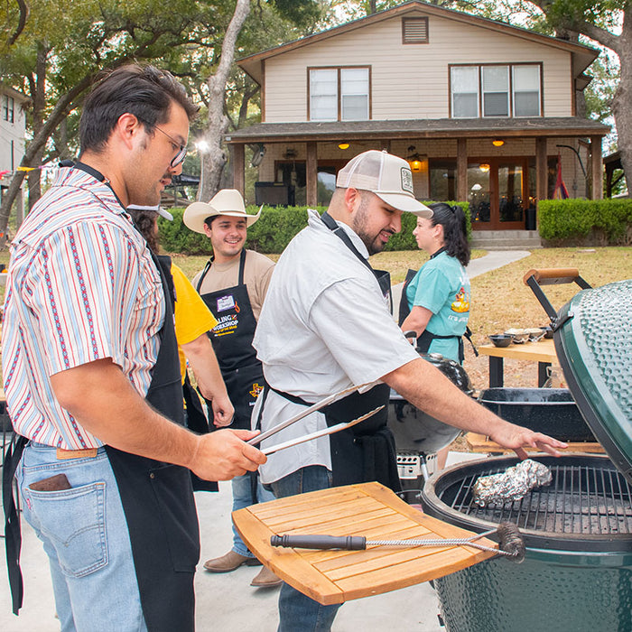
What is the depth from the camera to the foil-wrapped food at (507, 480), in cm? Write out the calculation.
Opposite edges: (473, 499), (550, 470)
True span across the line of sight ≈ 31.8 cm
Span in the image = √((550 − 473)² + (499 − 470)²) = 82 px
Focal length ≈ 660 px
Distance from the camera = focal length × true span ÷ span in the image = 660 × 31.8 ÷ 82 = 256.0 cm
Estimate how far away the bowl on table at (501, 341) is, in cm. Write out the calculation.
Opposite edges: (489, 340), (512, 338)
True span across the line of sight ≈ 18.0 cm
Span in the image = √((512 − 489)² + (340 − 338)²) = 23 px
Distance from the camera = focal length × true span ÷ span in the image = 660 × 18.0 ÷ 23 = 516.5 cm
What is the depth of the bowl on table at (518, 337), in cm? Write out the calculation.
Opposite edges: (504, 332), (528, 332)
True span across the line of sight ≈ 19.7 cm
Span in the image = 528 − 504 = 24 px
Distance from the camera = focal length × true span ÷ span in the image = 660 × 19.7 ÷ 24 = 541.8 cm
